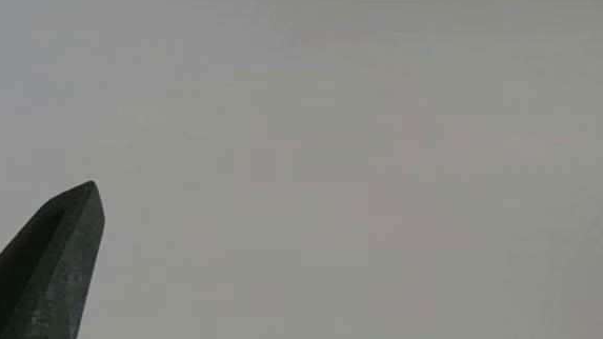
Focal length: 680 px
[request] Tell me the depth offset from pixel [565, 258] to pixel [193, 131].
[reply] 2.7 in
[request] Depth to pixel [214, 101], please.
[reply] 12.6 in
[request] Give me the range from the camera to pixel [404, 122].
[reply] 11.8 in
